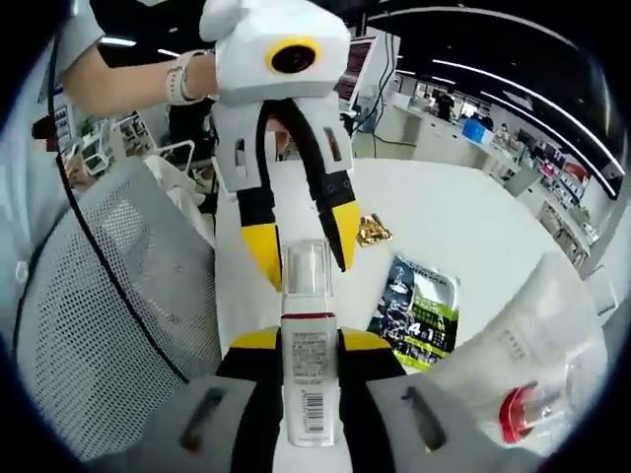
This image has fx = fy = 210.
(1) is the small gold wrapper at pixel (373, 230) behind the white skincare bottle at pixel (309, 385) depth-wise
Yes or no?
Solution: Yes
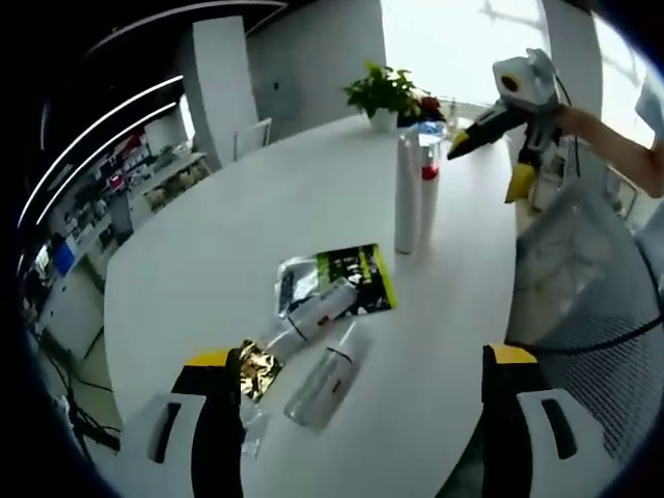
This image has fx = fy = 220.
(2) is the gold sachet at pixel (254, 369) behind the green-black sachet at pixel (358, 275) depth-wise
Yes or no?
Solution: No
